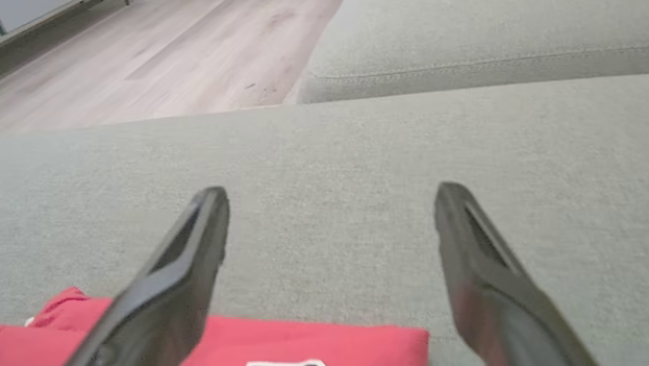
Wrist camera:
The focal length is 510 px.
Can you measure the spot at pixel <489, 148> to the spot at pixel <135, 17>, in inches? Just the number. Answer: 107.1
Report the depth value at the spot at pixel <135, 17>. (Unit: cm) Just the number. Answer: 266.5
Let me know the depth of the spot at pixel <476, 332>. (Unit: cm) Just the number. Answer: 8.3
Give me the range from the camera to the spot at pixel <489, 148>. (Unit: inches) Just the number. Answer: 13.0
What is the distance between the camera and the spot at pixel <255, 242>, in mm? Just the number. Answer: 299
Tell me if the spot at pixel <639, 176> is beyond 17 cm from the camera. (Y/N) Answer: Y
